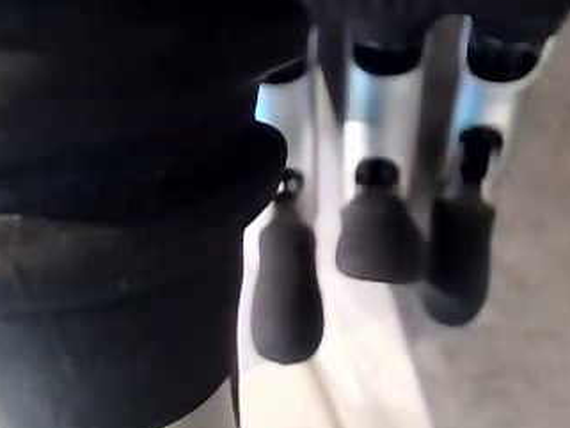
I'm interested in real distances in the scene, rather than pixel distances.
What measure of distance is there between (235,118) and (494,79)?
0.211 ft

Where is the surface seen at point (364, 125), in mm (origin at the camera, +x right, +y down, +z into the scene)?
(17, -18, 111)

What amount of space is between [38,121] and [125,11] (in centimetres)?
1.1

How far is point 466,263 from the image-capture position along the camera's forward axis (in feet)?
0.383

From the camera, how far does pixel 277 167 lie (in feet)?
0.216

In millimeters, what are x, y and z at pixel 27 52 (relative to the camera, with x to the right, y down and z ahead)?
(-19, -12, 44)

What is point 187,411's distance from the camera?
0.073m

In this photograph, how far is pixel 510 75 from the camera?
9.9cm

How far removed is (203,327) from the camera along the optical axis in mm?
68

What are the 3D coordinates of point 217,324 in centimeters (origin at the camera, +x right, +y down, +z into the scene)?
(-0.9, 1.4, 7.0)

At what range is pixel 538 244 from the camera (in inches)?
5.51

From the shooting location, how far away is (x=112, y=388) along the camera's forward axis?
0.066 metres

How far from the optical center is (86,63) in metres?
0.045

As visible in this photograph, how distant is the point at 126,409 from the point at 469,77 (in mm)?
82

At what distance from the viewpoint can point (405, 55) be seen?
0.308 feet
